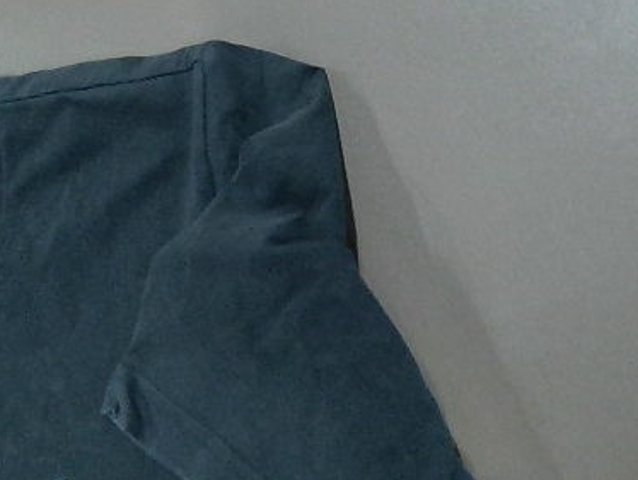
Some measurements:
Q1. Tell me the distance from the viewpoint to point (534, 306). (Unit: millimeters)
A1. 281

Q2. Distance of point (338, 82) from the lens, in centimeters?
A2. 33.4

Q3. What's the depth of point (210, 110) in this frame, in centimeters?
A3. 34.8

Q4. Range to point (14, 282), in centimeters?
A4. 39.0

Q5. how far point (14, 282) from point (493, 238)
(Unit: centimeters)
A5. 23.3

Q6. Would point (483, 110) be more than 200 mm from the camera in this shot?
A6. Yes.

